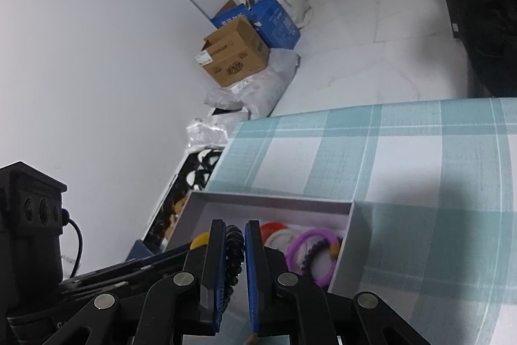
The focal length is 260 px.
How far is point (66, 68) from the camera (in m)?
0.804
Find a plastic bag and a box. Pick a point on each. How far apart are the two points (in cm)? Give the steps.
Plastic bag: pixel (258, 93), depth: about 105.2 cm
Box: pixel (234, 52), depth: about 104.9 cm
Difference across the image: about 21.2 cm
Depth difference = 105.2 - 104.9 = 0.3 cm
Total distance = sqrt(difference across the image^2 + depth difference^2) = sqrt(21.2^2 + 0.3^2) = 21.2 cm
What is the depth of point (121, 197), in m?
1.009
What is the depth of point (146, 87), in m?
1.047
